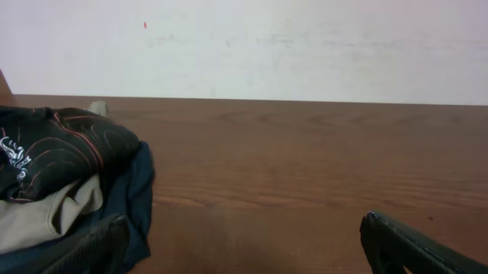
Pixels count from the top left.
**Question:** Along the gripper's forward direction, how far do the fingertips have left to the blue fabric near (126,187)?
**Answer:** About 18 cm

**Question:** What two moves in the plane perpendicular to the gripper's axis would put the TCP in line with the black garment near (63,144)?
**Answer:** 19 cm to the left, 4 cm down

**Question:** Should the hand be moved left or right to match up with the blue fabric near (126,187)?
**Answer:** Left

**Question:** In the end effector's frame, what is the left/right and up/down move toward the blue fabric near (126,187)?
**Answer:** 15 cm to the left, 12 cm down

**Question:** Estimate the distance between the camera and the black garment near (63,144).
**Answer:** About 25 cm

